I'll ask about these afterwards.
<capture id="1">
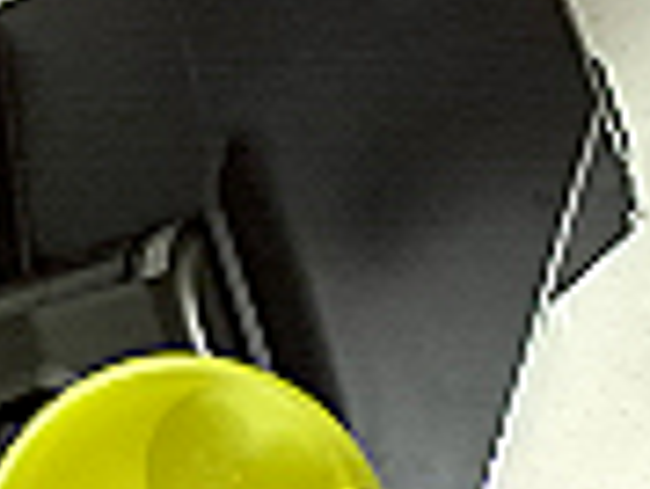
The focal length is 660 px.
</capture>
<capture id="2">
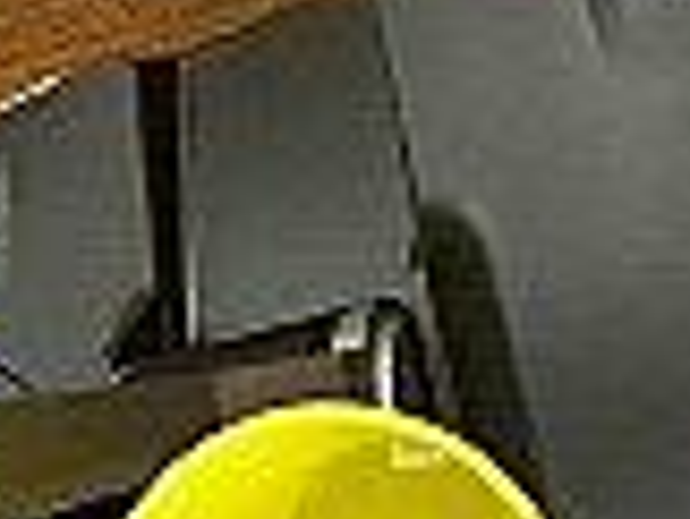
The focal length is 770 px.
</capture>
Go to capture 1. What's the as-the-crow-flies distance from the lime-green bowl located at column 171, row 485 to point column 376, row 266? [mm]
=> 244 millimetres
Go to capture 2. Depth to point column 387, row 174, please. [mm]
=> 508 millimetres
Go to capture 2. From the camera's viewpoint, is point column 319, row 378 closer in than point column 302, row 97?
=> yes
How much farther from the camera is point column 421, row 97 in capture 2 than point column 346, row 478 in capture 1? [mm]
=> 324 millimetres
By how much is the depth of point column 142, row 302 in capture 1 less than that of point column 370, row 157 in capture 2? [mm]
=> 191 millimetres
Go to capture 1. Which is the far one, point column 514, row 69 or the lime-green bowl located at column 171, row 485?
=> point column 514, row 69
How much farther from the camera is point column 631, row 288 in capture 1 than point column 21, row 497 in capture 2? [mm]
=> 477 millimetres
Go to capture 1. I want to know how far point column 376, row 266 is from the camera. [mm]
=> 403 millimetres
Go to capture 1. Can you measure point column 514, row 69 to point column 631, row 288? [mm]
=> 367 millimetres
